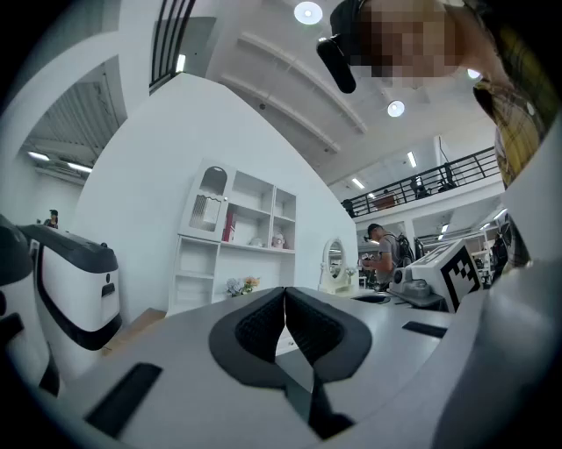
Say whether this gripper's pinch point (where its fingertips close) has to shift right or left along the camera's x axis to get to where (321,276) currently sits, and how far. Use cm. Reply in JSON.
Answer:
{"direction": "right", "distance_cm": 53.0}

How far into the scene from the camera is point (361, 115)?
387.0 cm

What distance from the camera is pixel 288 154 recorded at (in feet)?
6.164

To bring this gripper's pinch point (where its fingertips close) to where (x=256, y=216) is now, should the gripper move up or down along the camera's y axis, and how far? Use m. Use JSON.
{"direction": "up", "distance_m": 0.122}

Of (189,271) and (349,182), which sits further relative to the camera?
(349,182)

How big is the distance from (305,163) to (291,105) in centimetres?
387.0

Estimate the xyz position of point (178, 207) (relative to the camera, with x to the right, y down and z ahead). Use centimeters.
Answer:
(-87.0, -13.5, 94.2)

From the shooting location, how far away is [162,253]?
81.2 centimetres

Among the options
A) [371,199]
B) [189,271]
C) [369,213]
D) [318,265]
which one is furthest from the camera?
[371,199]

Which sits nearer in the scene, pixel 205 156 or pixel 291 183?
pixel 205 156

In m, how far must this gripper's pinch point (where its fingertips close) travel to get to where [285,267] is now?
1.253

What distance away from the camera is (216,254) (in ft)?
2.853

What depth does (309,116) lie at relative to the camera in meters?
4.279

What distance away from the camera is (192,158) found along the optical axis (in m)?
1.067

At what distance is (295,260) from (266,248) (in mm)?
320

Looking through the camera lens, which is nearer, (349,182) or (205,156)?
(205,156)

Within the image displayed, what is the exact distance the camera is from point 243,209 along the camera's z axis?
109.0 cm

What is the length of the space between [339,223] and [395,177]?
490.1 cm

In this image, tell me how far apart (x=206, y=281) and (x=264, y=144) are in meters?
1.751

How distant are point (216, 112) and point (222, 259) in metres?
1.788

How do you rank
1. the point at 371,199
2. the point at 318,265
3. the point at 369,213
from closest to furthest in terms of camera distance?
the point at 318,265
the point at 369,213
the point at 371,199

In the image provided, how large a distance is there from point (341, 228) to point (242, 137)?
2.108 m

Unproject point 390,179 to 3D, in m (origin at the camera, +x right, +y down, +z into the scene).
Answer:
(4.715, -1.929, 4.654)

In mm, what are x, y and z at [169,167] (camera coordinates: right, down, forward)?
(-1025, -505, 928)

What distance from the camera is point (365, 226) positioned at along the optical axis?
12.459ft

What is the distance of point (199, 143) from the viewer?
1.126 metres

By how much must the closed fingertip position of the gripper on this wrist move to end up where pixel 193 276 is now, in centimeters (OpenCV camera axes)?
(-58.8, 29.8, 62.7)
